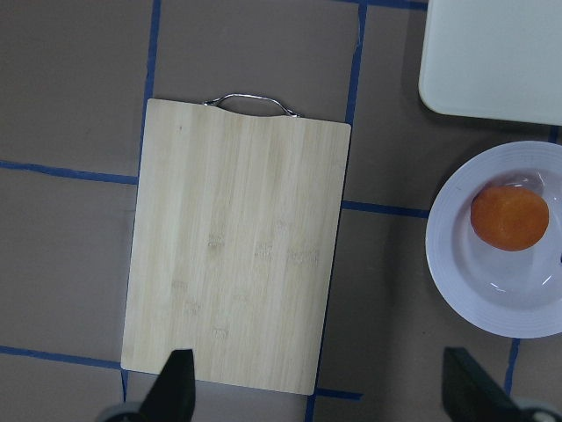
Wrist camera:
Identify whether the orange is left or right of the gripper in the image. right
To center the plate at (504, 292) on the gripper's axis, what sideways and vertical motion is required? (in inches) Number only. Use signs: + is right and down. (9.9, 2.9)
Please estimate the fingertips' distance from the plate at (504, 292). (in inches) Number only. 16.3
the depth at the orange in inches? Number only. 17.0
